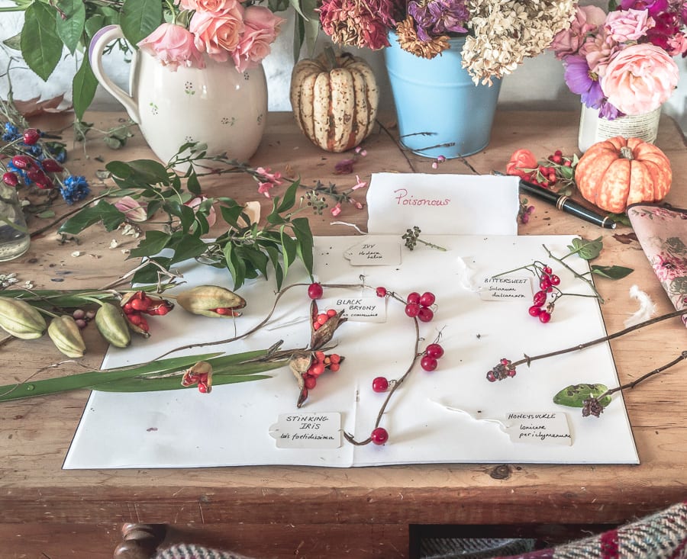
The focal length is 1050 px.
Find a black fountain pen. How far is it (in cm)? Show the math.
Pixel: (564, 203)
Endpoints: (494, 171), (614, 227)
Size in pixels = √((614 − 494)² + (227 − 171)²) = 132 px
Actual size ≈ 12.9 cm
Distance from the camera = focal length × actual size / size in pixels = 1050 × 12.9 / 132 = 102.6 cm
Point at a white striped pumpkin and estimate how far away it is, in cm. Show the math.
Pixel: (334, 100)
Endpoints: (325, 49), (346, 150)
Size in pixels = √((346 − 325)² + (150 − 49)²) = 103 px
Actual size ≈ 10.5 cm
Distance from the camera = focal length × actual size / size in pixels = 1050 × 10.5 / 103 = 107.0 cm
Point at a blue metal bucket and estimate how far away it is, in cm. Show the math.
Pixel: (440, 102)
Endpoints: (388, 38), (480, 149)
Size in pixels = √((480 − 388)² + (149 − 38)²) = 144 px
Actual size ≈ 14.7 cm
Distance from the camera = focal length × actual size / size in pixels = 1050 × 14.7 / 144 = 107.2 cm
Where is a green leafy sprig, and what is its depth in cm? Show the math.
Pixel: (194, 223)
Endpoints: (86, 207), (311, 245)
Size in pixels = √((311 − 86)² + (245 − 207)²) = 228 px
Actual size ≈ 20.5 cm
Distance from the camera = focal length × actual size / size in pixels = 1050 × 20.5 / 228 = 94.4 cm
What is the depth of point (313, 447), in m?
0.810
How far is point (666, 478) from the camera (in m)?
0.785
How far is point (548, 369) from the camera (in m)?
0.860
